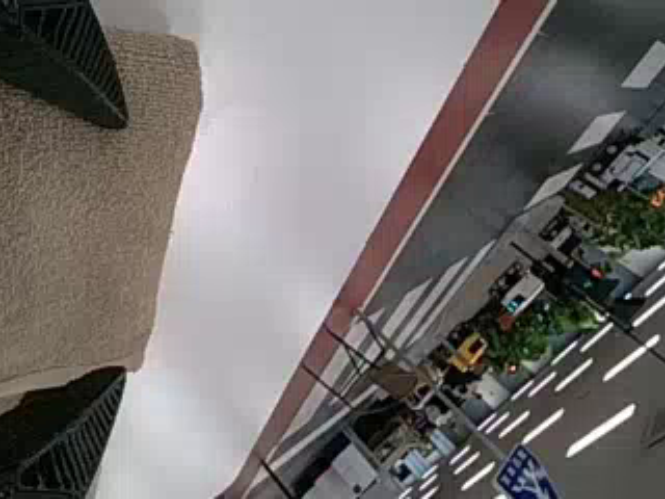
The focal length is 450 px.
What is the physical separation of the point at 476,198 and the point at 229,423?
3864 millimetres

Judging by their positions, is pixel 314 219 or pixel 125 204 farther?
pixel 314 219

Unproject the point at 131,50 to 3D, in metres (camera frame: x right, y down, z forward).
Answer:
(-0.084, -0.083, 0.182)

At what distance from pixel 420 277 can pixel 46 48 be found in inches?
179.53

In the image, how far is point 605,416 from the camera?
6.109 meters

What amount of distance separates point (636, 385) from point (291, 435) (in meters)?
4.628

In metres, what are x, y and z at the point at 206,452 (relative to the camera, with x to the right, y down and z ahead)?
(-0.182, 0.293, 0.639)

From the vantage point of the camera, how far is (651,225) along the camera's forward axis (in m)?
8.098

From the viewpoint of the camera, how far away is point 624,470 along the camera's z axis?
15.272ft

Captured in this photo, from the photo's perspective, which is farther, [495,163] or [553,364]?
[553,364]

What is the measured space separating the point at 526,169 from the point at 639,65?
2.021 metres

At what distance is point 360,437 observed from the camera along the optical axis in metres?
8.716

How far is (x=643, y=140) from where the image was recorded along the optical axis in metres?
8.968

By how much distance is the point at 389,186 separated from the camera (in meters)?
0.468

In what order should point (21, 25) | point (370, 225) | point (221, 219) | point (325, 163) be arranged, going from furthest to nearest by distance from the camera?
point (370, 225) → point (325, 163) → point (221, 219) → point (21, 25)

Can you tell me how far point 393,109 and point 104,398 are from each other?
0.956ft

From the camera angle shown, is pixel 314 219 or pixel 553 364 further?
pixel 553 364

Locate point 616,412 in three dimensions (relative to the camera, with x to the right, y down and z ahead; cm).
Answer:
(364.6, 210.5, 596.4)

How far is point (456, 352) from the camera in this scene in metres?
8.400

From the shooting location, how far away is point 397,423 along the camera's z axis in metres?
9.200

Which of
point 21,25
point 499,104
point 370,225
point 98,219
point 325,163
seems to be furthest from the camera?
point 499,104

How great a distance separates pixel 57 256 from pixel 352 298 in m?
3.352

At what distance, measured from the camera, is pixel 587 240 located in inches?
326.44
